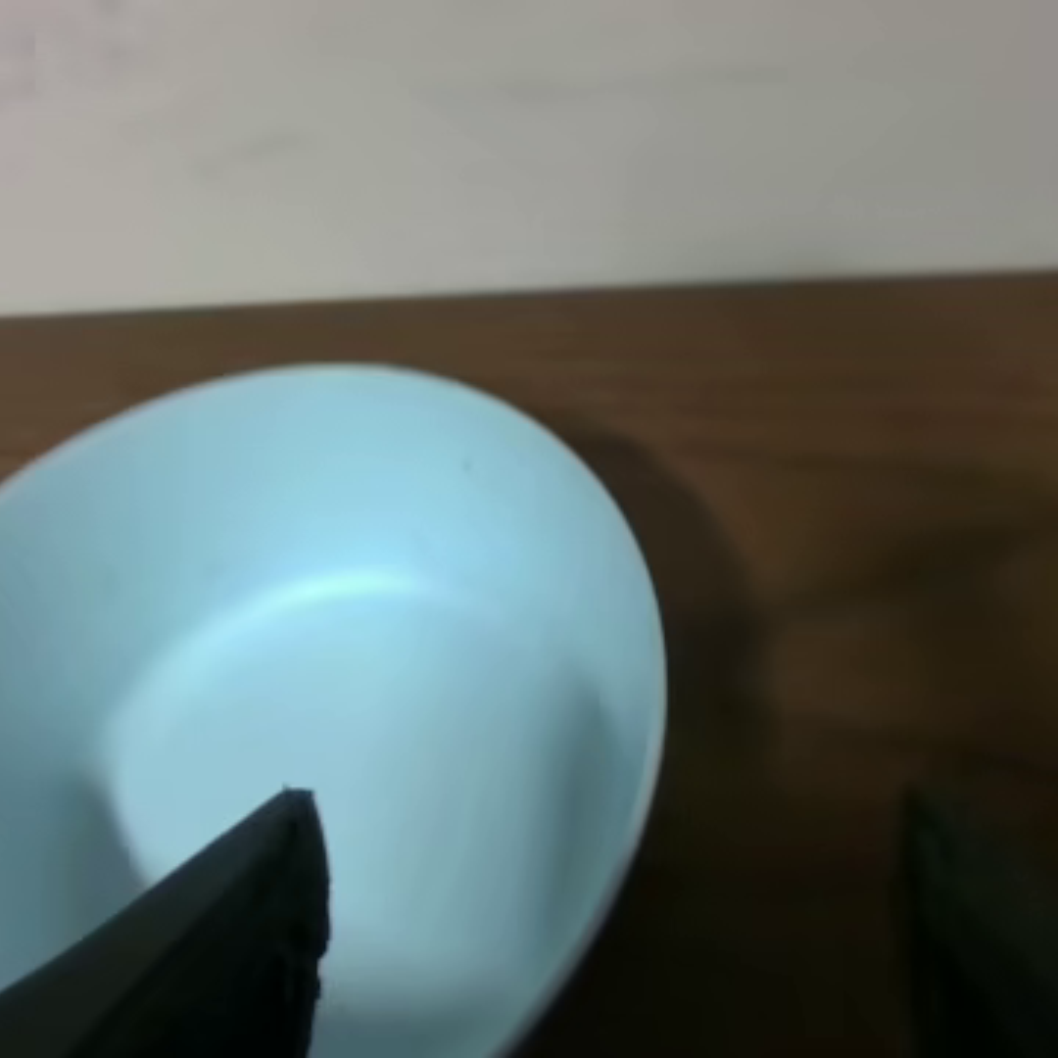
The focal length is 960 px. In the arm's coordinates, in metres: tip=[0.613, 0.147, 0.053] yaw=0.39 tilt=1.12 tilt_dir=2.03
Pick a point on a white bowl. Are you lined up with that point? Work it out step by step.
White bowl: pixel (301, 586)
Going straight down, the gripper lands at: (649, 1012)
Offset right in the picture: about -0.066 m
Offset up in the picture: about 0.077 m
Picture right, in the arm's axes = (cos(yaw), sin(yaw)) = (cos(0.39), sin(0.39)) = (0.925, 0.380)
Picture up, in the arm's axes = (-sin(yaw), cos(yaw)) = (-0.380, 0.925)
Move = offset right * picture right + offset up * picture up = -0.066 * (0.925, 0.380) + 0.077 * (-0.380, 0.925) = (-0.090, 0.046) m
New position = tip + move = (0.613, 0.147) + (-0.090, 0.046) = (0.523, 0.193) m
Distance to move = sqrt((-0.090)^2 + 0.046^2) = 0.101 m
Lined up (within 0.02 m)? 0.101 >= 0.02, so no
